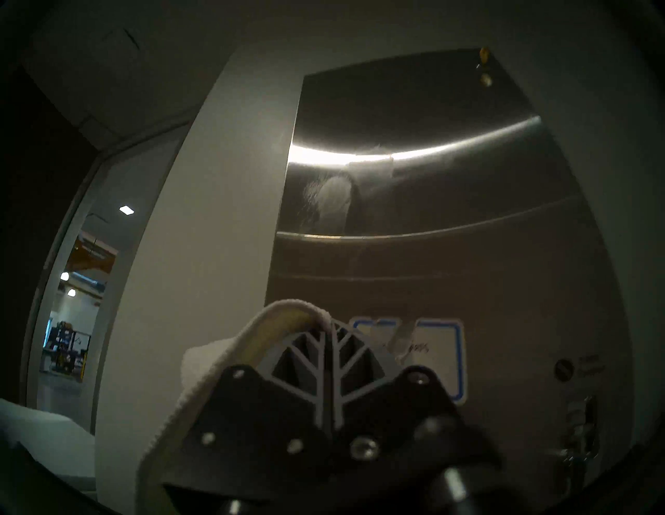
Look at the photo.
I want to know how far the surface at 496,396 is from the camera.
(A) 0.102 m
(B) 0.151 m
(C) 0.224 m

B

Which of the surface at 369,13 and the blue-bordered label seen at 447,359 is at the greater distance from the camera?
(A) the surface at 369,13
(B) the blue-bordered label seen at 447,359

A

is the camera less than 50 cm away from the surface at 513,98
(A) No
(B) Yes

B

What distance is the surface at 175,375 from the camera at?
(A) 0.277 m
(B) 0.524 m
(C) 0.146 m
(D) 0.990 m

A

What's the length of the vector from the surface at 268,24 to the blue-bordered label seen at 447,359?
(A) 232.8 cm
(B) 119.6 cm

B

